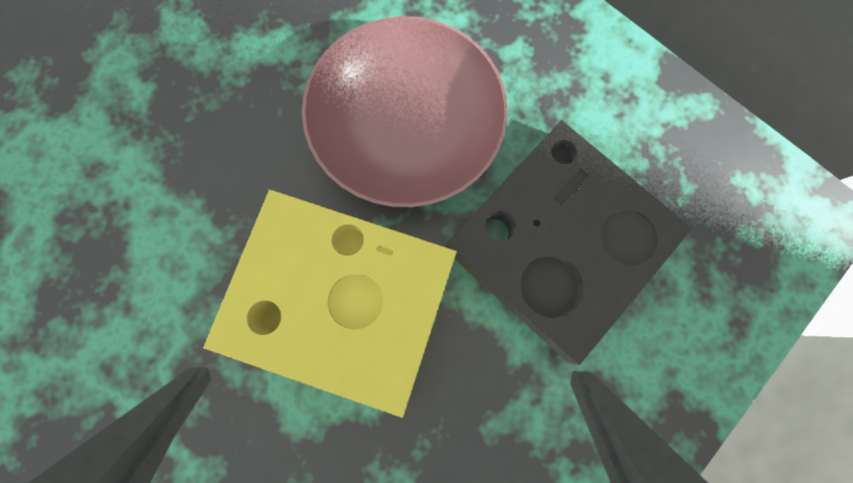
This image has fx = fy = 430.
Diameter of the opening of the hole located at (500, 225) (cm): 2.6 centimetres
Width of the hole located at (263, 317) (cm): 2.6 centimetres
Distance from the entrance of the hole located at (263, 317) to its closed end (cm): 3.7 centimetres
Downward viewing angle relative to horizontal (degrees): 80 degrees
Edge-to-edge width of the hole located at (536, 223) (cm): 0.7 centimetres
